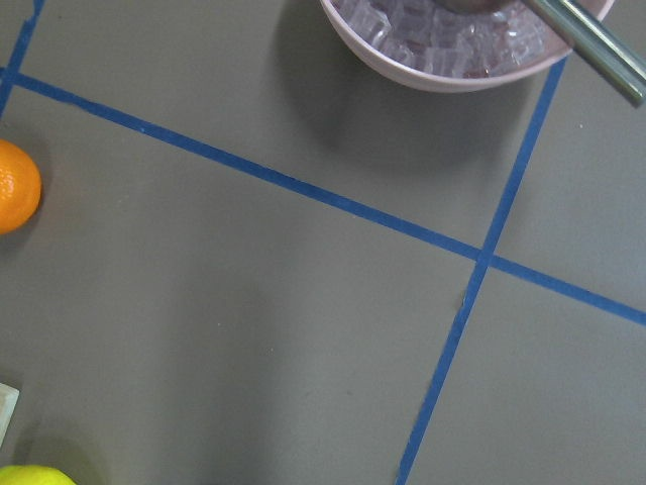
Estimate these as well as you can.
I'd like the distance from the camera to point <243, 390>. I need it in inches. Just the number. 14.6
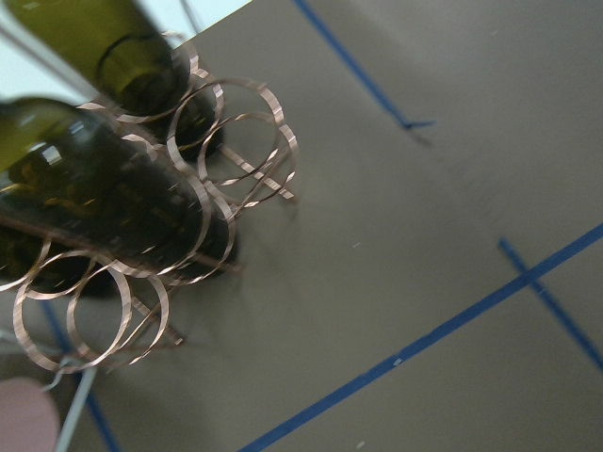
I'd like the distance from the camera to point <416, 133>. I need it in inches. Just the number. 16.5
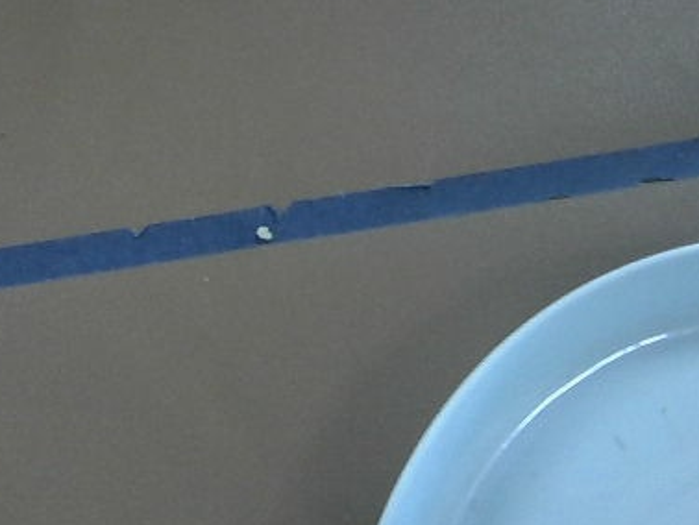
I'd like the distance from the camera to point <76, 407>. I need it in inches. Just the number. 7.1
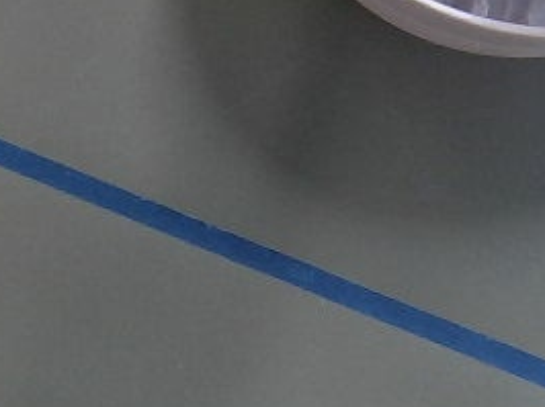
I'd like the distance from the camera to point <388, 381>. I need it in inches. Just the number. 14.4
